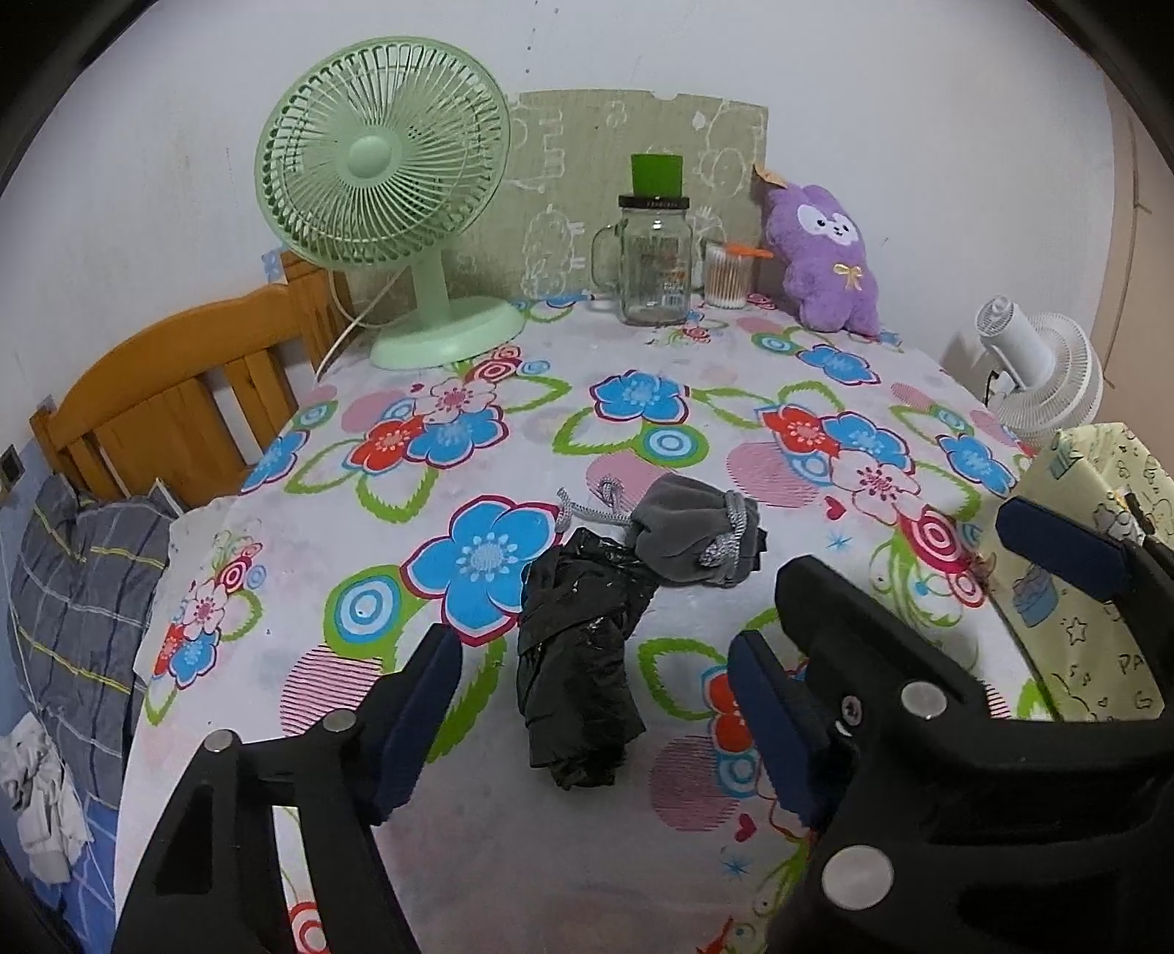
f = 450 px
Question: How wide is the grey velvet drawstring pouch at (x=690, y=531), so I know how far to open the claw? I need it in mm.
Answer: For the grey velvet drawstring pouch at (x=690, y=531), the width is 58 millimeters.

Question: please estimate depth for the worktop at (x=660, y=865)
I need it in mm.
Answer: The depth at the worktop at (x=660, y=865) is 116 millimeters.

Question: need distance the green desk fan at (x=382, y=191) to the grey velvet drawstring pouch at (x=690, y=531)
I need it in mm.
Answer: As the crow flies, the green desk fan at (x=382, y=191) to the grey velvet drawstring pouch at (x=690, y=531) is 323 millimeters.

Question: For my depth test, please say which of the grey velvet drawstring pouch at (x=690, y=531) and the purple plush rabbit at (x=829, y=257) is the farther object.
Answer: Out of the grey velvet drawstring pouch at (x=690, y=531) and the purple plush rabbit at (x=829, y=257), the one further from the camera is the purple plush rabbit.

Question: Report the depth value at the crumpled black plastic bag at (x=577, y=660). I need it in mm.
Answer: From the lens, the crumpled black plastic bag at (x=577, y=660) is about 144 millimeters away.

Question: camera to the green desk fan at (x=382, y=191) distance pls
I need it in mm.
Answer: The distance between the camera and the green desk fan at (x=382, y=191) comes out to 248 millimeters.

